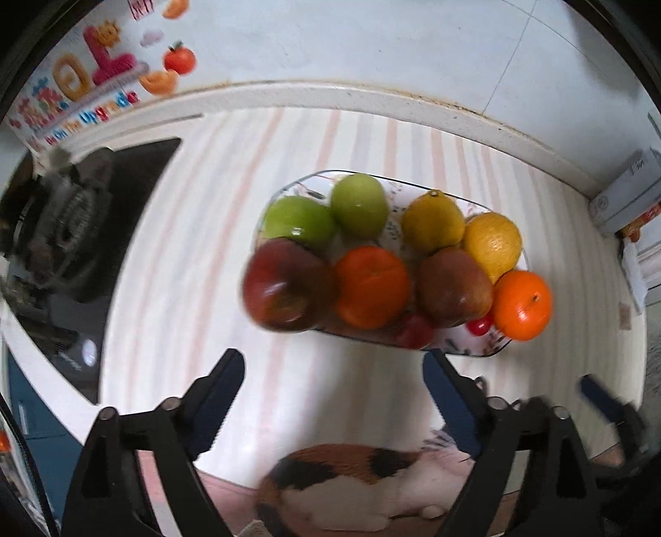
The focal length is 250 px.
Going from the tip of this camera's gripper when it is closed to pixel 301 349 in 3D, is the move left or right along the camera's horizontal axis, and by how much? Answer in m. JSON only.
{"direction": "left", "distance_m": 0.027}

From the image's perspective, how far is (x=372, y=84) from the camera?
0.264 meters

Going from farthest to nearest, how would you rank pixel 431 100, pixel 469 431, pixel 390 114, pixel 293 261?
pixel 390 114, pixel 431 100, pixel 293 261, pixel 469 431

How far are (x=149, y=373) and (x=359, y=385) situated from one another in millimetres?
220

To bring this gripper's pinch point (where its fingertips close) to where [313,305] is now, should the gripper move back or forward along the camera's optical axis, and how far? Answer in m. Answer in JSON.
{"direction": "forward", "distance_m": 0.024}

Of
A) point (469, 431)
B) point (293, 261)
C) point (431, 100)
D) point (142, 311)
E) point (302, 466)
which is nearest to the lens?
point (469, 431)

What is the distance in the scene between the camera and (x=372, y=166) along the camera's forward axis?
27.5 cm

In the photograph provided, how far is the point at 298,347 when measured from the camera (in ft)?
0.721

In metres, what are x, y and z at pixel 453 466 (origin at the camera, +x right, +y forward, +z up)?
(0.122, 0.183, -0.188)

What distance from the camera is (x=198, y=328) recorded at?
0.731 feet

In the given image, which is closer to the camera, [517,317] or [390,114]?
[517,317]

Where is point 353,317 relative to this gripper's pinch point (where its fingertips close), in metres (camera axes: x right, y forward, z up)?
(0.015, 0.051, 0.008)

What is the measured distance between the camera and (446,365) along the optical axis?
9.0 centimetres

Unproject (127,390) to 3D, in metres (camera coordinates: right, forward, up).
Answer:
(-0.237, 0.199, -0.126)

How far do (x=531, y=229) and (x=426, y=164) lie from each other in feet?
0.555

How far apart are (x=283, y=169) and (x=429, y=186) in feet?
0.567

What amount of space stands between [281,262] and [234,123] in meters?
0.292

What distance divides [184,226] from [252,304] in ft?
0.588

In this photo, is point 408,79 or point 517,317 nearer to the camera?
point 517,317

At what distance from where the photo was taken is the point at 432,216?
0.623ft

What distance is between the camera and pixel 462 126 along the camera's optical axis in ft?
0.919

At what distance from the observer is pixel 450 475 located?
0.591ft

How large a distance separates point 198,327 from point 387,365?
18.5cm

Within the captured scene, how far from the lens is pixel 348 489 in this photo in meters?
0.180

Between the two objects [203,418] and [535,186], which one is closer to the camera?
[203,418]

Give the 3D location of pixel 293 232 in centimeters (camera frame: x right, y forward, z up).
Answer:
(-2.9, 18.8, 3.6)

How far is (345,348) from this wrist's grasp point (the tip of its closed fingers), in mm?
94
